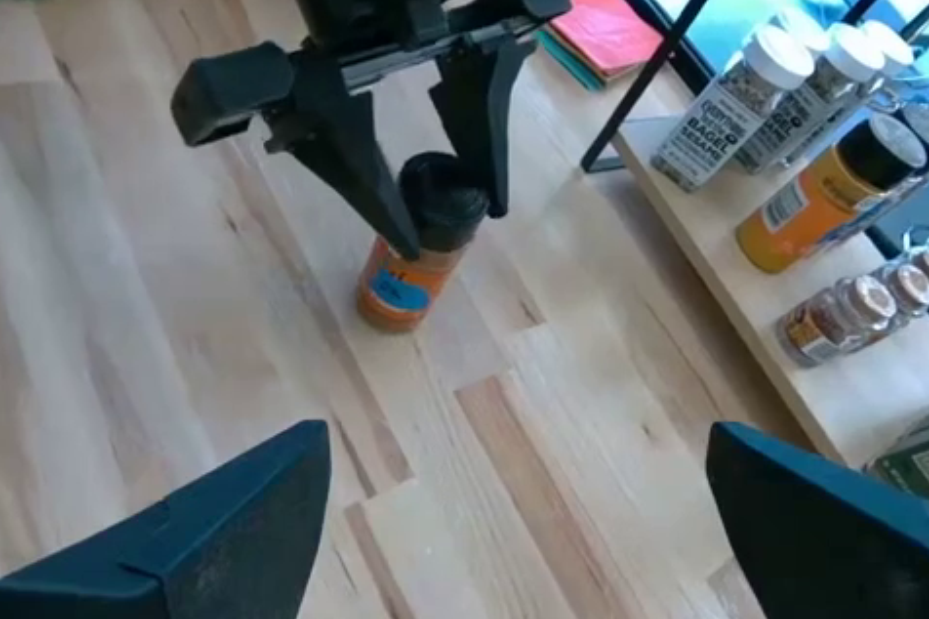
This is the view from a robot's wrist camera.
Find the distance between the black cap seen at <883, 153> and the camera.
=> Depth: 36.9 cm.
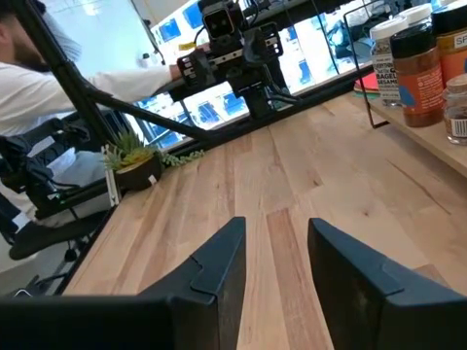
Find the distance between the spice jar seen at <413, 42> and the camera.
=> Depth: 32.0 cm.
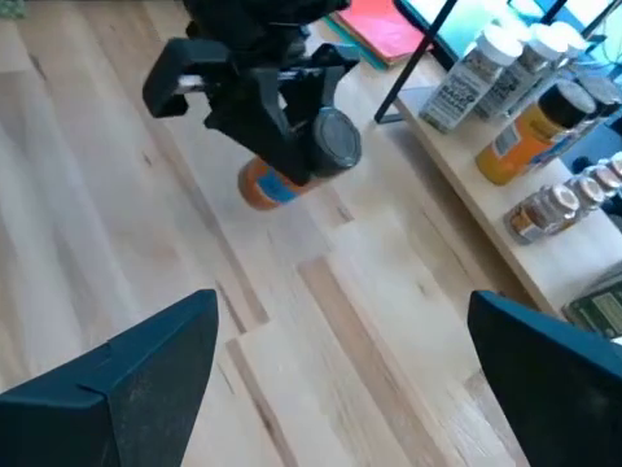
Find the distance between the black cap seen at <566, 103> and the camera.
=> Depth: 38.1 cm.
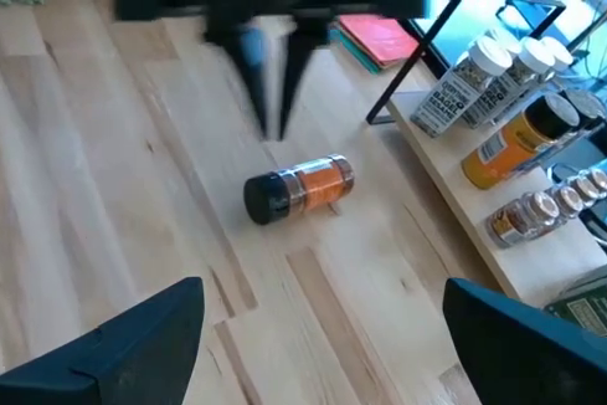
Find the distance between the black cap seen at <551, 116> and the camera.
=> Depth: 38.3 cm.
